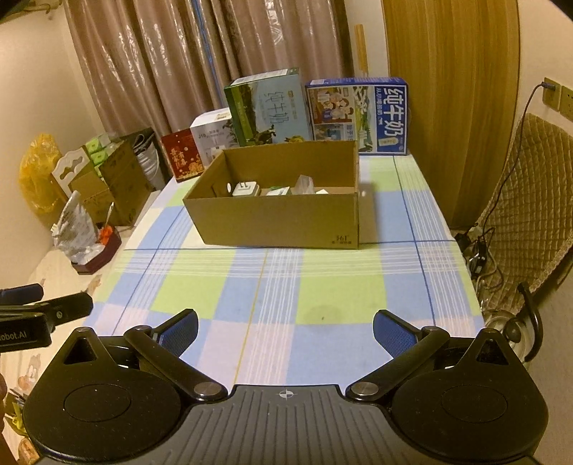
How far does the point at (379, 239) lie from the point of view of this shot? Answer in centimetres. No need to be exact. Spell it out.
Fifty-one centimetres
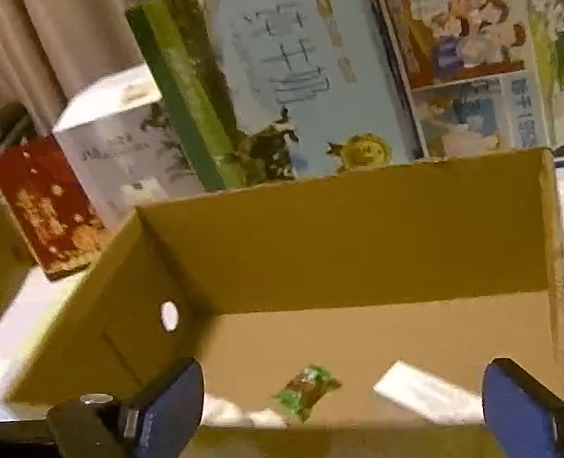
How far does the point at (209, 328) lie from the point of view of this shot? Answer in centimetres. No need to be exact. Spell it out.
Fifty-six centimetres
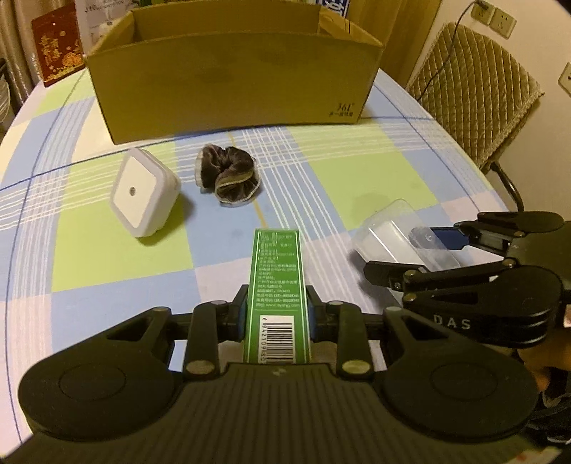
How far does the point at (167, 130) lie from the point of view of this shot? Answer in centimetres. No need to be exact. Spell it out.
Twenty-nine centimetres
